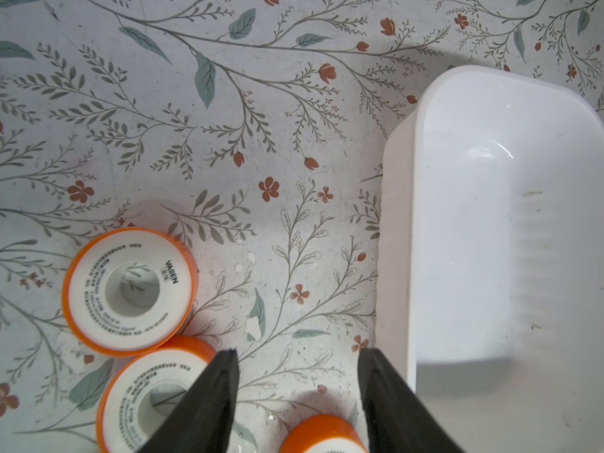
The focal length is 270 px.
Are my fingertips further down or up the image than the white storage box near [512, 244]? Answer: down
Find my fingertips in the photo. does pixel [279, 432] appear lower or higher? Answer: lower
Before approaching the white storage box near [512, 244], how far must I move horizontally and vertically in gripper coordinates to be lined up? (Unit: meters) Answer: 0.182 meters to the right; 0.042 meters down
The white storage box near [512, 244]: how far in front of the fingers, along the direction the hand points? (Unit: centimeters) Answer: 13.5 centimeters
